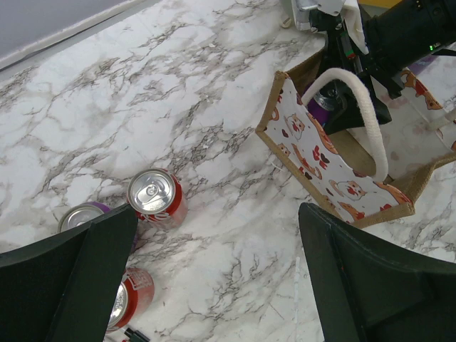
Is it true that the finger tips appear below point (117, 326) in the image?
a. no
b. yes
a.
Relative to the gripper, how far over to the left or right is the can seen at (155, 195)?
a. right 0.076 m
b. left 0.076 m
b.
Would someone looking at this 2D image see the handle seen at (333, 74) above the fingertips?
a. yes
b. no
a.
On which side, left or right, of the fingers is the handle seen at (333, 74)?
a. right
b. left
a.
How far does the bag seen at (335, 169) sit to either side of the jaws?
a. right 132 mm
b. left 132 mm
a.
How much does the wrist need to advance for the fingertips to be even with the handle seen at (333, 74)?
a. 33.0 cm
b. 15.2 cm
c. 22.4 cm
b.
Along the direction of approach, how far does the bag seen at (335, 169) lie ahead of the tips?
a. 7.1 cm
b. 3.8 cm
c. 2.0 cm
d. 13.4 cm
d.
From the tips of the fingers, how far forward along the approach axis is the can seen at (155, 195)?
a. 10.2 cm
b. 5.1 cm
a.
